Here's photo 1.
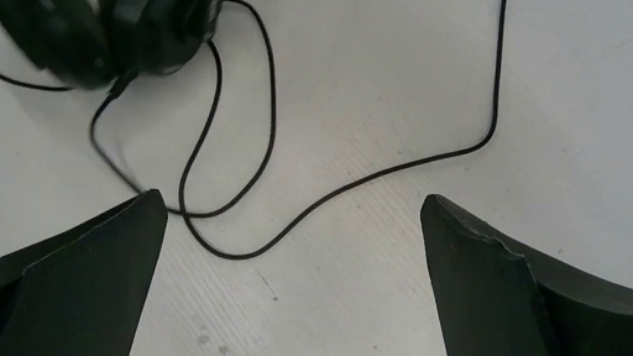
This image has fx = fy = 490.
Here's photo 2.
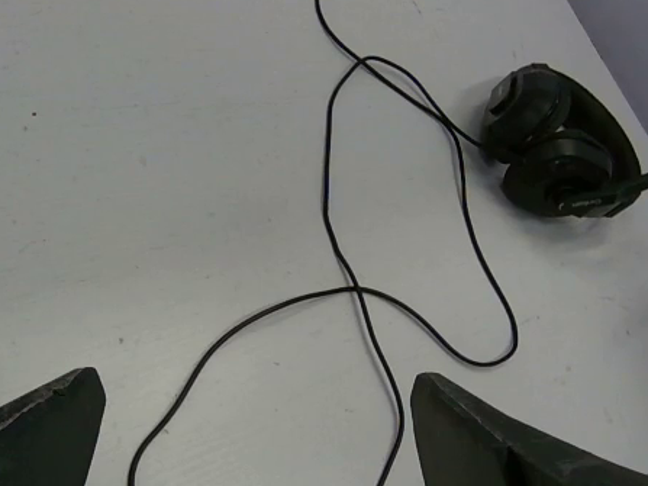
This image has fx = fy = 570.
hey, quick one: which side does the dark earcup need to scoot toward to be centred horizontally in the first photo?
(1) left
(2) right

2

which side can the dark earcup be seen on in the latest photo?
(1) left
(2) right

2

